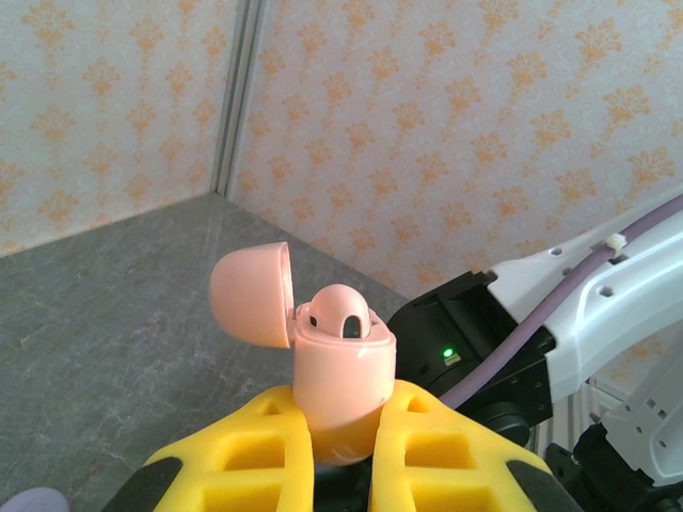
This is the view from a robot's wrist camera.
Roughly how far is the spot at pixel x=261, y=154 from the spot at pixel x=521, y=78 in the actual scene? Round it.

The vector from the spot at pixel x=261, y=154 to the spot at pixel x=521, y=78 has a length of 0.49m.

Quick one: depth of the spot at pixel x=261, y=154? Round it.

The camera is separated from the spot at pixel x=261, y=154 by 0.86m.

Range to the spot at pixel x=590, y=190? Round it.

The camera sees the spot at pixel x=590, y=190 at a depth of 0.62m.

